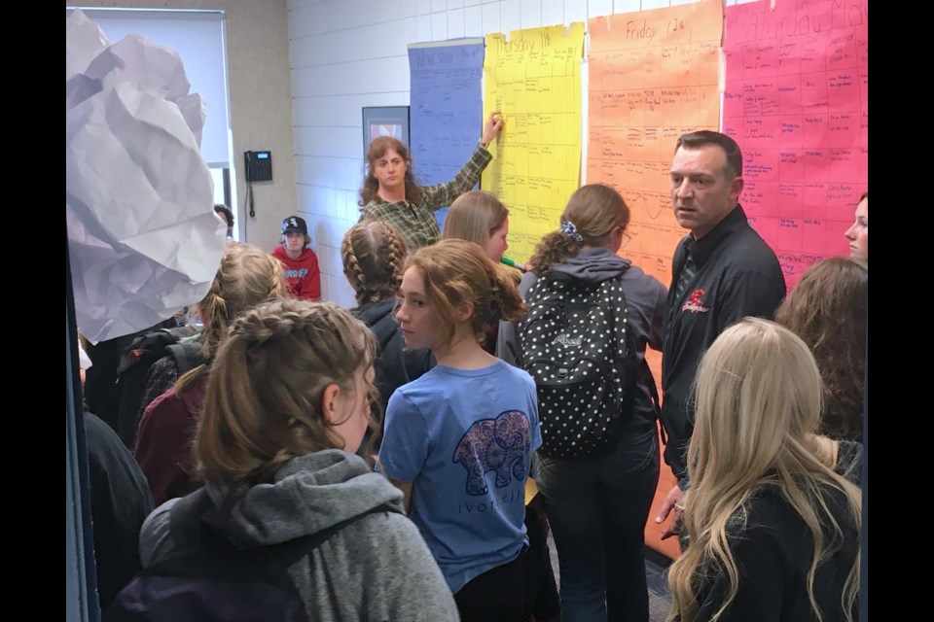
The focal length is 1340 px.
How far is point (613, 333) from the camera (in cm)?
348.1
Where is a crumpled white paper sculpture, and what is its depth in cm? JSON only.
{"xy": [135, 184], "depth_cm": 187.3}
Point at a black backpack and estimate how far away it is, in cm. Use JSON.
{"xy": [580, 363], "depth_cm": 345.8}
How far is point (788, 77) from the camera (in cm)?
390.3
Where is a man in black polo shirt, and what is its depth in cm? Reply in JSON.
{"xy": [707, 282], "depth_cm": 309.0}
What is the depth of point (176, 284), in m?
1.91
